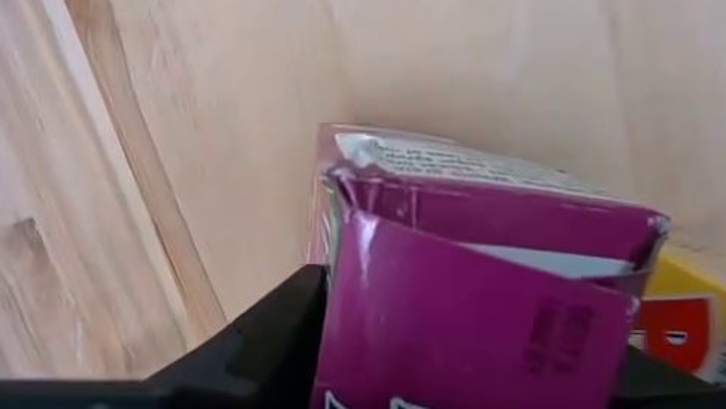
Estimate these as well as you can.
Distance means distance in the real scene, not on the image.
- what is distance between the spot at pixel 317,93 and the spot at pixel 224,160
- 4.3cm
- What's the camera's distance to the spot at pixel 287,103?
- 17.9cm
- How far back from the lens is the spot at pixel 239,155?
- 18.3cm
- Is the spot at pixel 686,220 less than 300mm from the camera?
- yes
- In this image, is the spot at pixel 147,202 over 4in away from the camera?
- yes
